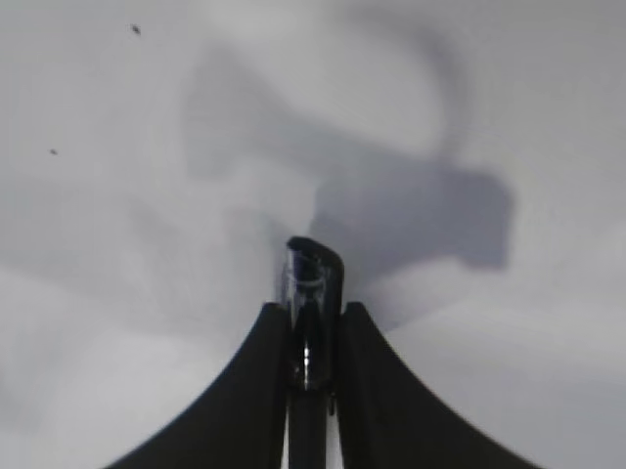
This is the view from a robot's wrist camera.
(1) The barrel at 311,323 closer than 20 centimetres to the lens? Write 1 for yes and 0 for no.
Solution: 1
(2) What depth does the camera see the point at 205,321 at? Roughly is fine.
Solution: Roughly 13 centimetres
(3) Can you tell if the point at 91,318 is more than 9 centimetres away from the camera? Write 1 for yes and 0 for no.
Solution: 1
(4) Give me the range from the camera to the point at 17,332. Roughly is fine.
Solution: Roughly 14 centimetres
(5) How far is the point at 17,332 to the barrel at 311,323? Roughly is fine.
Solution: Roughly 9 centimetres
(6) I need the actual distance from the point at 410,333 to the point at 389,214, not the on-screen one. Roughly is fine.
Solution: Roughly 4 centimetres
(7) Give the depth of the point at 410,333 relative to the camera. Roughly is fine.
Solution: Roughly 13 centimetres
